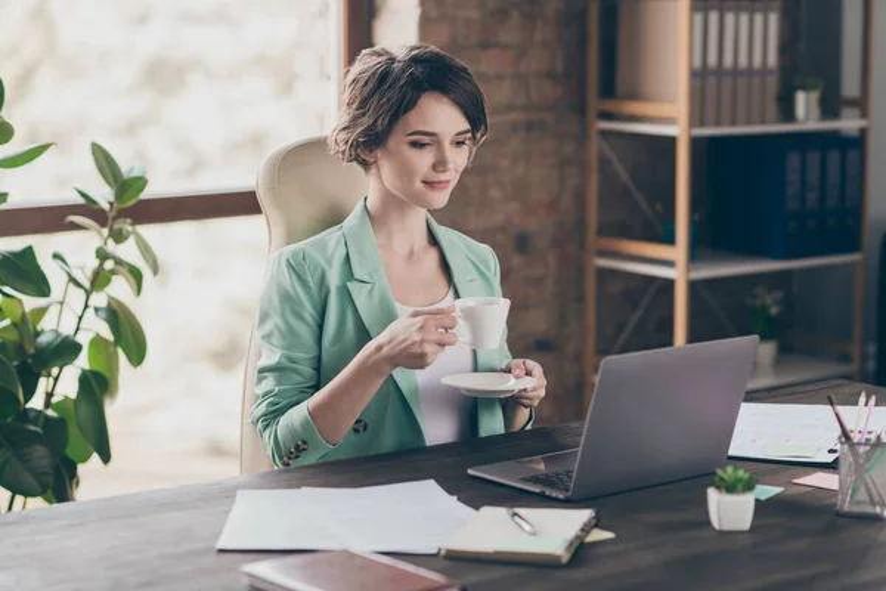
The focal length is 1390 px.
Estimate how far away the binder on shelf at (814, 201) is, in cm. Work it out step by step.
Endpoints: (813, 147), (813, 253)
Physical span ≈ 29.7 cm
Span in pixels = 253 - 147 = 106 px
Depth = focal length × physical span / span in pixels = 1390 × 29.7 / 106 = 389.5 cm
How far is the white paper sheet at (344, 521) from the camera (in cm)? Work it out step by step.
Endpoints: (226, 518), (471, 516)
Physical span ≈ 28.8 cm
Span in pixels = √((471 - 226)² + (518 - 516)²) = 245 px
Depth = focal length × physical span / span in pixels = 1390 × 28.8 / 245 = 163.4 cm
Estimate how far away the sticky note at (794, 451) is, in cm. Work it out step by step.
Endpoints: (763, 449), (818, 451)
Physical span ≈ 7.7 cm
Span in pixels = √((818 - 763)² + (451 - 449)²) = 55 px
Depth = focal length × physical span / span in pixels = 1390 × 7.7 / 55 = 194.6 cm
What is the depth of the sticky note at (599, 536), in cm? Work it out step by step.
Endpoints: (584, 539), (615, 534)
Physical span ≈ 3.6 cm
Span in pixels = √((615 - 584)² + (539 - 534)²) = 31 px
Depth = focal length × physical span / span in pixels = 1390 × 3.6 / 31 = 161.4 cm
